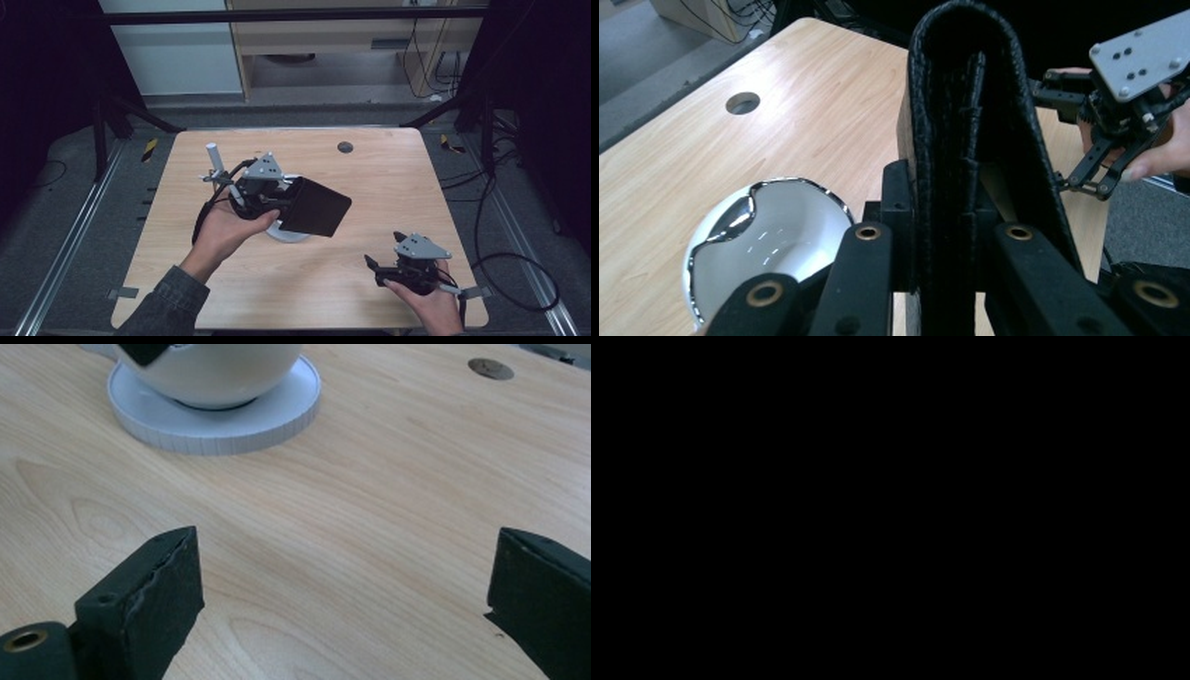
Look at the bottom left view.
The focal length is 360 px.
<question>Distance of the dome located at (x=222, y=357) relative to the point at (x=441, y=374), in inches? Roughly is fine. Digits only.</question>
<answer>10</answer>
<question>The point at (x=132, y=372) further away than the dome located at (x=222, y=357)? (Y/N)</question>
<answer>Y</answer>
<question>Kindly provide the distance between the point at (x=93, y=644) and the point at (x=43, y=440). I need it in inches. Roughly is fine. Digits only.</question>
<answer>10</answer>
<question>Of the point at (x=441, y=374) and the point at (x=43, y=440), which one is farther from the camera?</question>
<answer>point at (x=441, y=374)</answer>
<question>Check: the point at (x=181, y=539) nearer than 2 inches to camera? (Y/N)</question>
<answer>N</answer>
